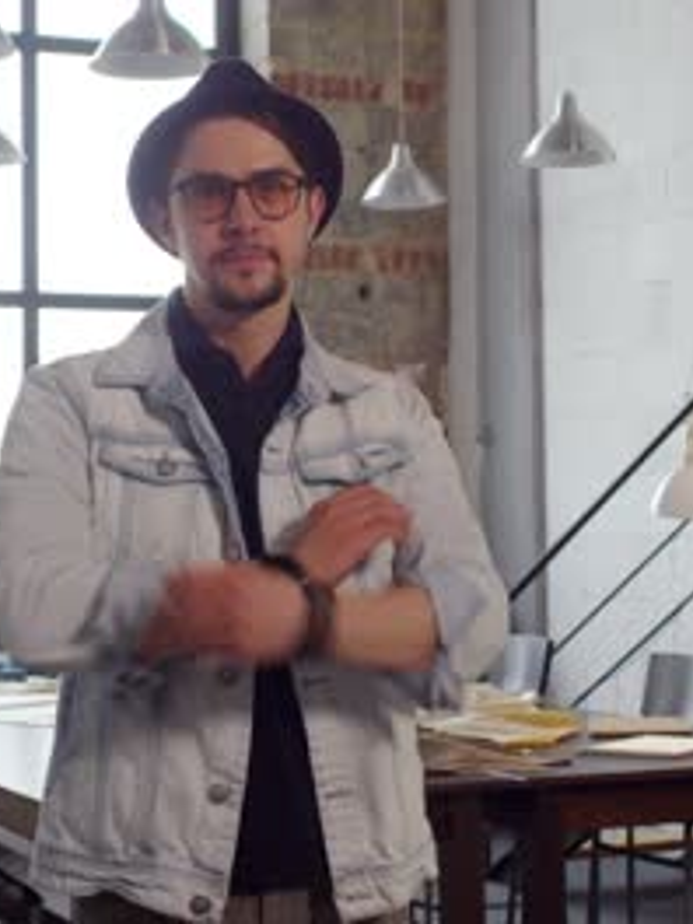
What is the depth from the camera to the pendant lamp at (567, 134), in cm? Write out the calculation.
Edges: (519, 156), (616, 156)
Physical span across the line of sight ≈ 34.9 cm
Span in the image = 616 − 519 = 97 px
Focal length ≈ 2120 px
Depth = focal length × physical span / span in the image = 2120 × 34.9 / 97 = 762.8 cm
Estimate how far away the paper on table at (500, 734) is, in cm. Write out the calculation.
Edges: (420, 725), (571, 737)
Physical span across the line of sight ≈ 26.8 cm
Span in the image = √((571 − 420)² + (737 − 725)²) = 151 px
Depth = focal length × physical span / span in the image = 2120 × 26.8 / 151 = 376.3 cm
